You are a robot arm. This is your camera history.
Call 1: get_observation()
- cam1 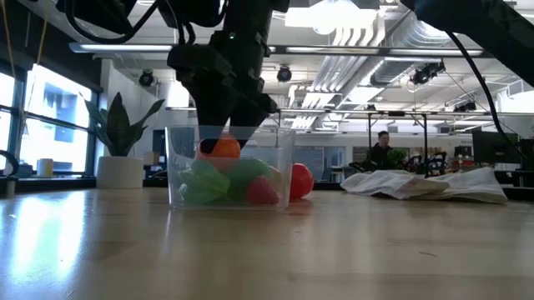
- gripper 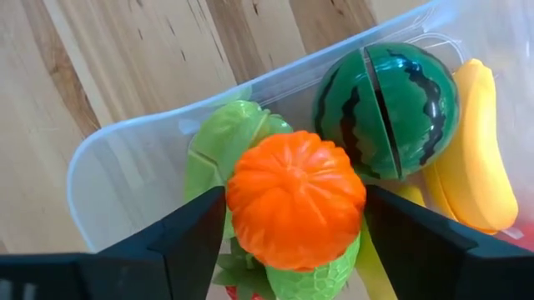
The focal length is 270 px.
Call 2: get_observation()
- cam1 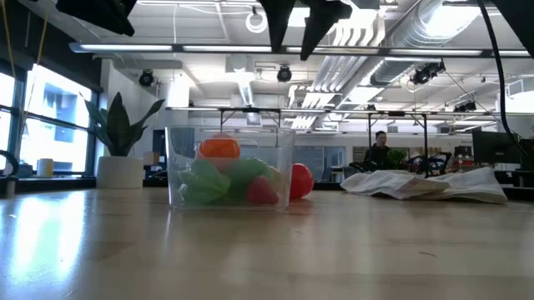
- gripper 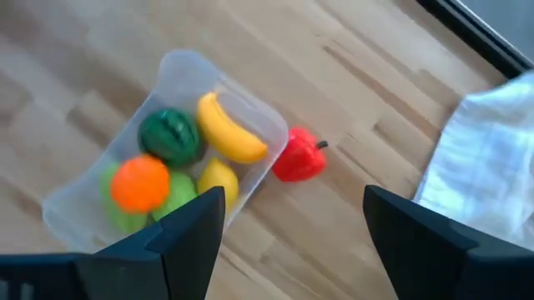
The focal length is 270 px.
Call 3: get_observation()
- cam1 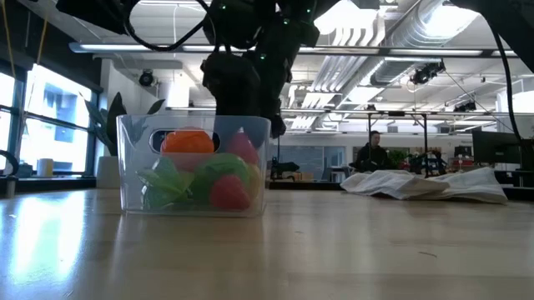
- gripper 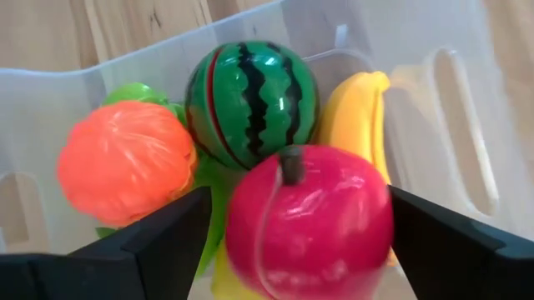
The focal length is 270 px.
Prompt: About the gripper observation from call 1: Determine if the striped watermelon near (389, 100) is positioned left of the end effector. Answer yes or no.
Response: No

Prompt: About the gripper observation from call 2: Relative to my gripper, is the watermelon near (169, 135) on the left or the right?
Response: Left

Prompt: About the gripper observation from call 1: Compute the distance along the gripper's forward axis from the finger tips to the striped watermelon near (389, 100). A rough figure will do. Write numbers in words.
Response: Seven millimetres

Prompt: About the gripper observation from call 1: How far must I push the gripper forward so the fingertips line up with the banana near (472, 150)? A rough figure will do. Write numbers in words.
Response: Twenty-five millimetres

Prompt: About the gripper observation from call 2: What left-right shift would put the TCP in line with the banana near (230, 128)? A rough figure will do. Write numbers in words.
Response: Fifty-six millimetres left

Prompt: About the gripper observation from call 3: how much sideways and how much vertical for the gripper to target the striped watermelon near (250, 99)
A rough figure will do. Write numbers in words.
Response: Eighteen millimetres left; thirty-nine millimetres up

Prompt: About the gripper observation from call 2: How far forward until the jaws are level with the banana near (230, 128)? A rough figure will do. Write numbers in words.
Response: One hundred ninety-eight millimetres

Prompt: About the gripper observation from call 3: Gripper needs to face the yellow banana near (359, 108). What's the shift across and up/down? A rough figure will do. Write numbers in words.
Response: Twenty-five millimetres right; thirty-three millimetres up

